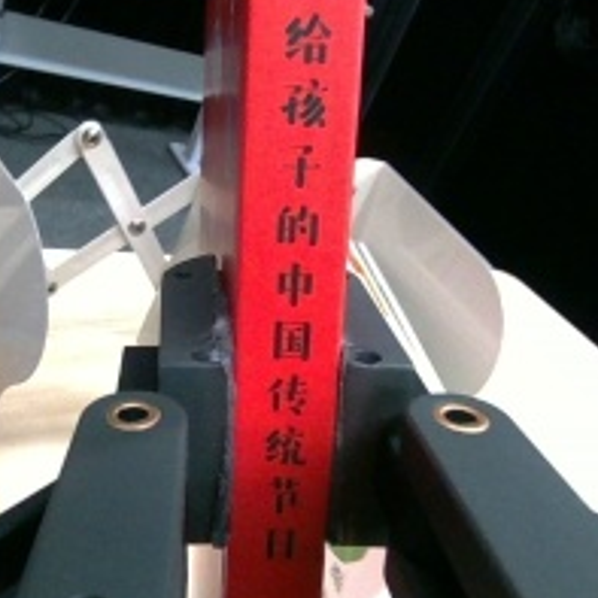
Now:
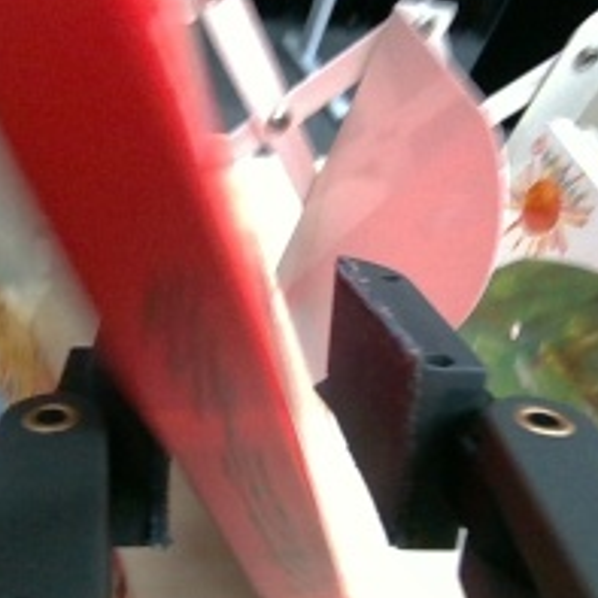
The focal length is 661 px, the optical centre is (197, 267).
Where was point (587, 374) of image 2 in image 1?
hidden
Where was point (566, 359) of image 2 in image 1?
hidden
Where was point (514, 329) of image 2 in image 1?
hidden
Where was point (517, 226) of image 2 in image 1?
hidden
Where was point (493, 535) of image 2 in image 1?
on the gripper
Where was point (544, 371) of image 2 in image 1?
hidden
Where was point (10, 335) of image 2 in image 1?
out of view
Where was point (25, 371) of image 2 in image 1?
out of view
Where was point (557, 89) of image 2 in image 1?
hidden
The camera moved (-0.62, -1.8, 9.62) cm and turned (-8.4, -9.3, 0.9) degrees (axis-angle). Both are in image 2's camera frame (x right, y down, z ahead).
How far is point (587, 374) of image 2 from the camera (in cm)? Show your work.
Match in image 1: hidden, so can't triangulate
Depth by eye ≈ 21.9 cm
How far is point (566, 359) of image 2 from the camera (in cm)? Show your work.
Match in image 1: hidden, so can't triangulate
Depth by eye ≈ 23.0 cm
